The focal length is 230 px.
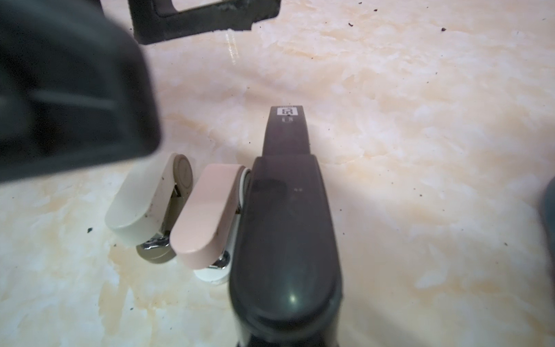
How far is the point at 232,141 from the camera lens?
0.643ft

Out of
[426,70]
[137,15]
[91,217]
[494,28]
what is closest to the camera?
[137,15]

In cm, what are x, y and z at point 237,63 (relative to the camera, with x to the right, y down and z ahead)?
(-4.5, -11.7, 26.5)

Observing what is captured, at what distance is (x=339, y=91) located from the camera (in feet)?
0.721

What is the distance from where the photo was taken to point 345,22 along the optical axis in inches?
11.69

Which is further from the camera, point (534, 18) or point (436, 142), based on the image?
point (534, 18)

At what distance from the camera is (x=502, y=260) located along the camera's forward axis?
4.85 inches

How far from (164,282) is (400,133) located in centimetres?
19.3

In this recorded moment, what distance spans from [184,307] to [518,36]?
1.288 ft

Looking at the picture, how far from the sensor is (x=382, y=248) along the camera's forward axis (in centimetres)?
13.4

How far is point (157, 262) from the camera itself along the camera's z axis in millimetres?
142

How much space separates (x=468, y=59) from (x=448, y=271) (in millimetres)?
215

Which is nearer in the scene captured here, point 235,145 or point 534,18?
point 235,145

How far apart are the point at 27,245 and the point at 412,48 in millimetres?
372

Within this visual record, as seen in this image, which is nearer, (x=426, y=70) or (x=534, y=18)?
(x=426, y=70)

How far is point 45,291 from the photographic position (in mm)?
142

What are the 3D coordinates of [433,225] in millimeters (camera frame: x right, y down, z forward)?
(96, 30, 139)

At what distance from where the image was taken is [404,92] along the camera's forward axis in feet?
0.685

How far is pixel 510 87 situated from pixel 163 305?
31.4 cm

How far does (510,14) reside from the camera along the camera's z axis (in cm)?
27.0

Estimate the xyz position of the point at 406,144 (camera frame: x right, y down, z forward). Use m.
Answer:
(0.100, -0.021, 0.175)

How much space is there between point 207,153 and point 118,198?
76mm

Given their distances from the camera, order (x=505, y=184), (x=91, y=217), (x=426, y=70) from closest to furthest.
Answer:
(x=505, y=184) → (x=91, y=217) → (x=426, y=70)
